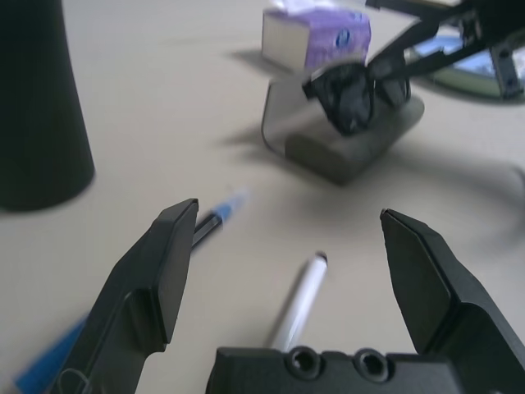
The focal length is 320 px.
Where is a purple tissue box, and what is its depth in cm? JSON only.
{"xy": [310, 38], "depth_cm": 38.7}
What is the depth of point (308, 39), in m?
0.388
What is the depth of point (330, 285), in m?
0.179
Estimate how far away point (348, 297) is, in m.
0.174
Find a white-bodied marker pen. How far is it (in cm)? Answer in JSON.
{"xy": [292, 319], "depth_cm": 16.1}
